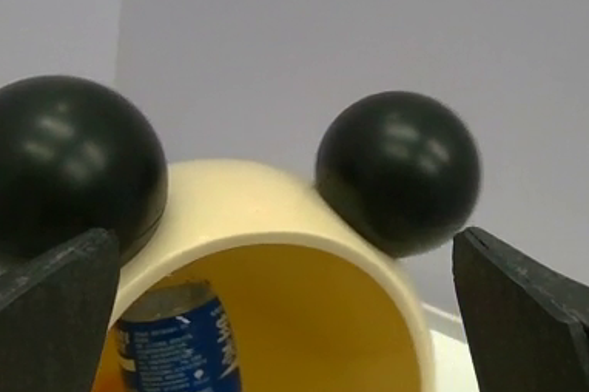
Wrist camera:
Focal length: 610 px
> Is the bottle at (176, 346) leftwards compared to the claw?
yes
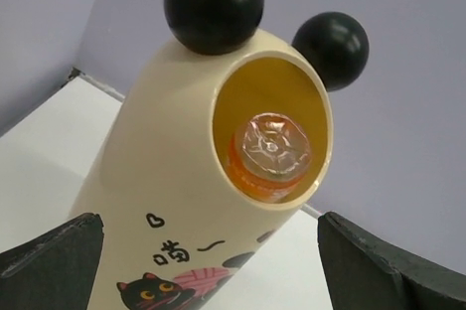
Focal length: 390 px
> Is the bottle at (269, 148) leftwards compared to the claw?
no
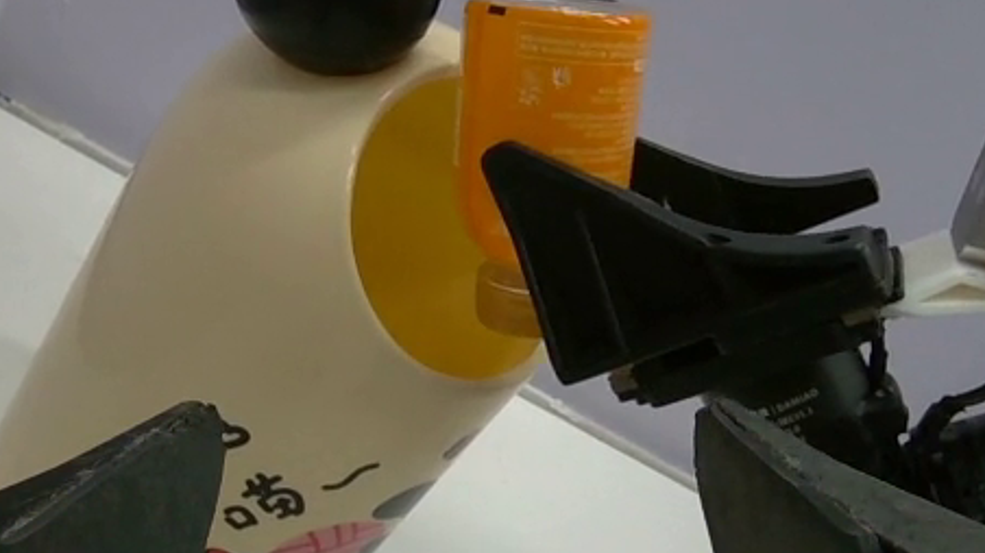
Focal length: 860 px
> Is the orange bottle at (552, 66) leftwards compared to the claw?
no
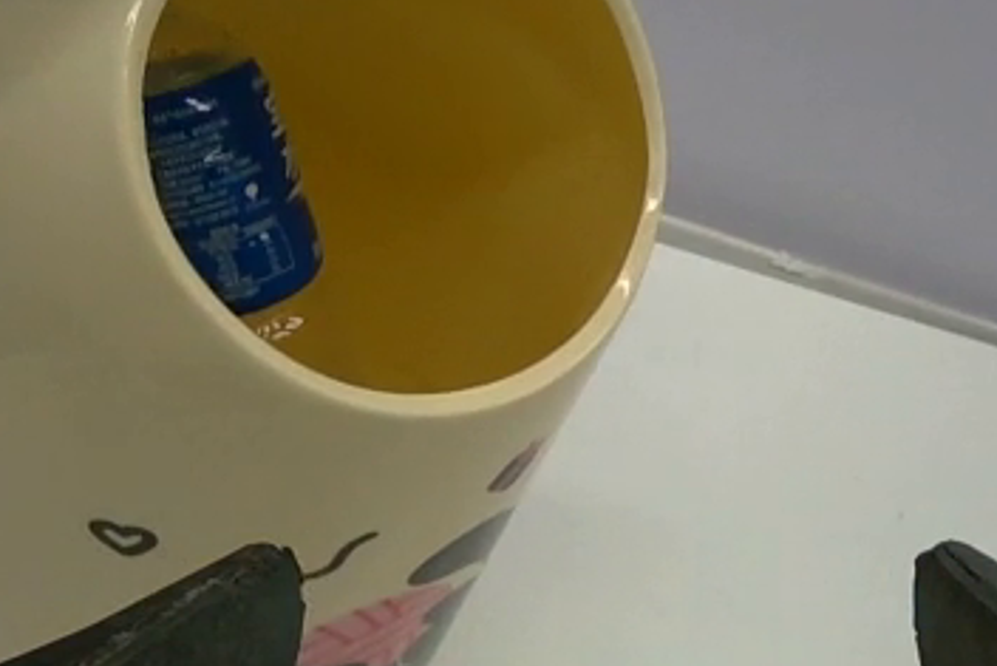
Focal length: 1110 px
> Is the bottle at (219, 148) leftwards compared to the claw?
yes
